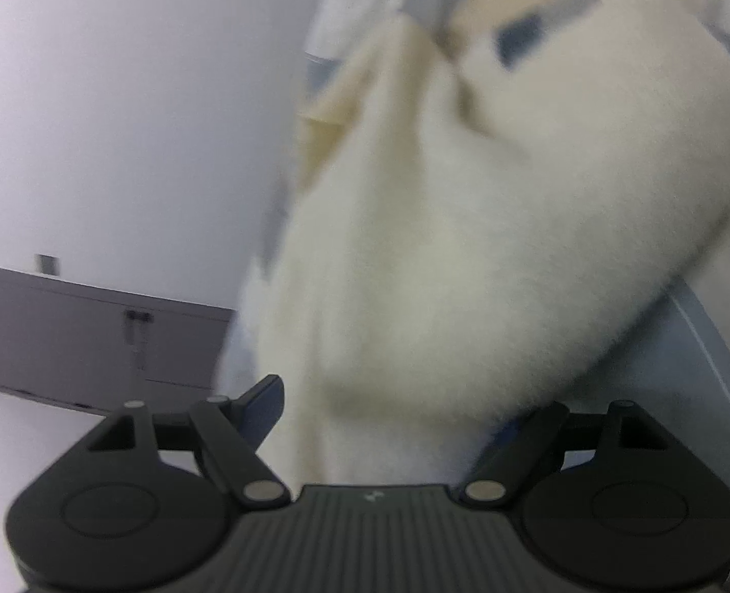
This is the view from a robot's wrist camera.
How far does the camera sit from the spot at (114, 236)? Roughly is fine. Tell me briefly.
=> I'd estimate 117 centimeters.
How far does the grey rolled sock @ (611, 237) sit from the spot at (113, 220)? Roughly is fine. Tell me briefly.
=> The camera can't see the grey rolled sock from here.
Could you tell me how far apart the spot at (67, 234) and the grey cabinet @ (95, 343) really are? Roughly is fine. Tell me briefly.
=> It's about 54 centimeters.
